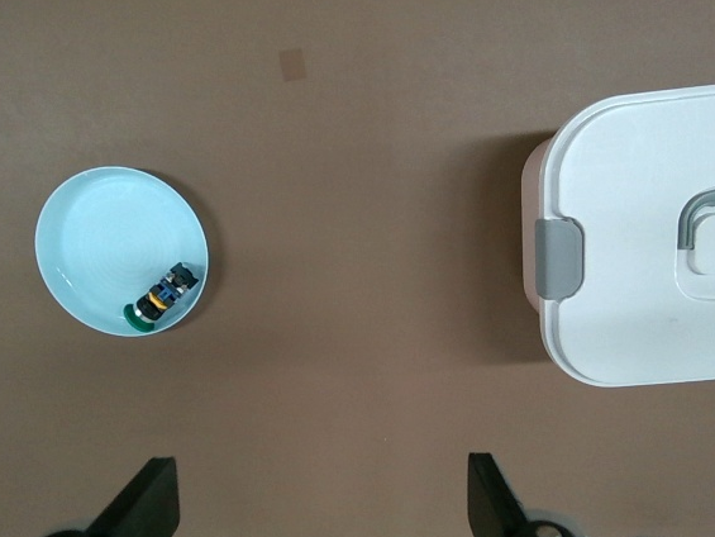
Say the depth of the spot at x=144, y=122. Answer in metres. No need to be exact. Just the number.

0.51

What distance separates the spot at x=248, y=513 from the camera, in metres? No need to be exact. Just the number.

0.61

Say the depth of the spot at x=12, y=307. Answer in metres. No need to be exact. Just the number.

0.56

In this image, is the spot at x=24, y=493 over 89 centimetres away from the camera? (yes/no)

no

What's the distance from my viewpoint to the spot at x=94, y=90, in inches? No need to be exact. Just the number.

20

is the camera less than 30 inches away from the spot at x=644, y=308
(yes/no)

yes

